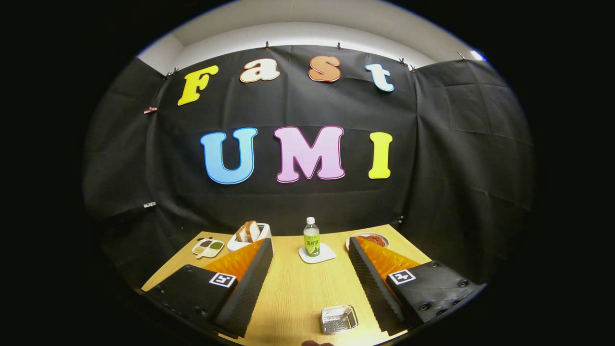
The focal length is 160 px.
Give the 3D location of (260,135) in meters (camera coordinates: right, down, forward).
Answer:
(-0.257, -0.254, 0.736)

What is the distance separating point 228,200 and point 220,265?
0.80 m

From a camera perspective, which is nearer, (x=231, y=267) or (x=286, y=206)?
(x=231, y=267)

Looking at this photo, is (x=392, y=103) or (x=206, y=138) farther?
(x=392, y=103)

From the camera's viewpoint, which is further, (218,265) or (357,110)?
(357,110)

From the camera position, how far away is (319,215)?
83.9cm

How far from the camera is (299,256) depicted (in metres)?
0.60

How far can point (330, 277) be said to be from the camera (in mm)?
451

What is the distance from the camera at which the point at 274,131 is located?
739 millimetres

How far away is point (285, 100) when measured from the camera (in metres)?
0.71

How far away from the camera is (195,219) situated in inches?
30.95

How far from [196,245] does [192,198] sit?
1.094ft

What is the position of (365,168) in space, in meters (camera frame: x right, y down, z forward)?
(0.294, -0.068, 0.821)

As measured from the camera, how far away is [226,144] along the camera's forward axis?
72.2 centimetres

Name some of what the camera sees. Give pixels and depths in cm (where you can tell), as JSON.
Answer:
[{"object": "wire cutlery holder", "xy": [339, 319]}, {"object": "wooden table", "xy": [293, 289], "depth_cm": 39.4}]

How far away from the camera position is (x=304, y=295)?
0.36 meters

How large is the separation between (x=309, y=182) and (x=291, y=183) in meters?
0.09

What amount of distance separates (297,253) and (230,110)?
88.5cm
